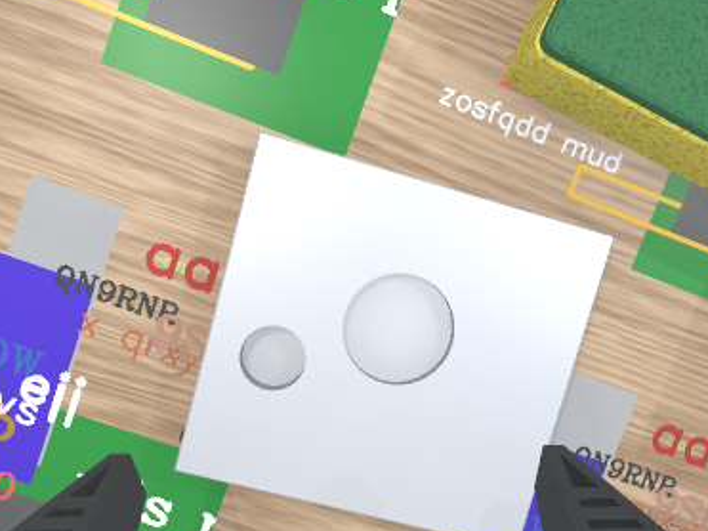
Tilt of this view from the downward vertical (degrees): 3
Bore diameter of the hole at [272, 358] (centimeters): 1.7
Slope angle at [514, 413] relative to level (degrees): 0
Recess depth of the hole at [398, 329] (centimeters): 0.4
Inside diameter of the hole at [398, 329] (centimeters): 2.9
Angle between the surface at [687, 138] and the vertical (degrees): 0
